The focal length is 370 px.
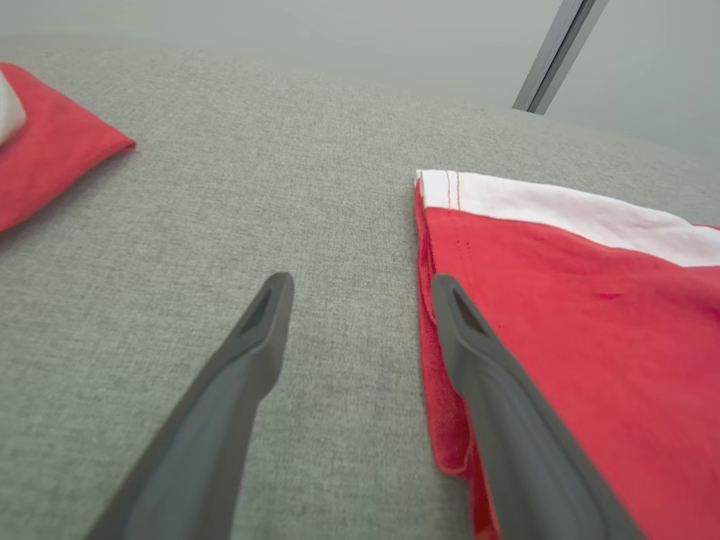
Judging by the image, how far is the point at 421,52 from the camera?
553mm

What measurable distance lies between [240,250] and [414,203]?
0.084 m

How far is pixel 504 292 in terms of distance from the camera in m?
0.151

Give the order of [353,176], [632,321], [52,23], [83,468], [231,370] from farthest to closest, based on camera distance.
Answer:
[52,23], [353,176], [632,321], [83,468], [231,370]

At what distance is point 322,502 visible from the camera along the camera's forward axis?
103 millimetres

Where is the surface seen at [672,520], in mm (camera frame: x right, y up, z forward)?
(93, -74, 103)

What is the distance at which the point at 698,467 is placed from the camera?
0.113 m

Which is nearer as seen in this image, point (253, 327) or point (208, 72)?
point (253, 327)

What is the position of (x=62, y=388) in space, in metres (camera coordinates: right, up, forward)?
(-0.088, -0.035, 0.111)

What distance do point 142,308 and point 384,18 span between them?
56.0 cm

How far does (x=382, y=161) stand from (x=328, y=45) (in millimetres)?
449

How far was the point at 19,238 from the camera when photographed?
0.141m

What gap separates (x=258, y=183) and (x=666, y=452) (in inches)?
7.63

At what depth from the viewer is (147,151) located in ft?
0.609

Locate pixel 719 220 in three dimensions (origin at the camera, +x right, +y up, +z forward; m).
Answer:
(0.244, 0.033, 0.232)

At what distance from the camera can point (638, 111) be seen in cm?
59.9

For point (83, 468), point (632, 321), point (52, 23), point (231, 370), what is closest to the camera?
point (231, 370)

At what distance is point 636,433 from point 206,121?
0.249 meters

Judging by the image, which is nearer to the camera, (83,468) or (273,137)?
(83,468)

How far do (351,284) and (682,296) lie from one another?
0.483 ft

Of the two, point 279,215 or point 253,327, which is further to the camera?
point 279,215

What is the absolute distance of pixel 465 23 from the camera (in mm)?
519

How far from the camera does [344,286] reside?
0.487ft
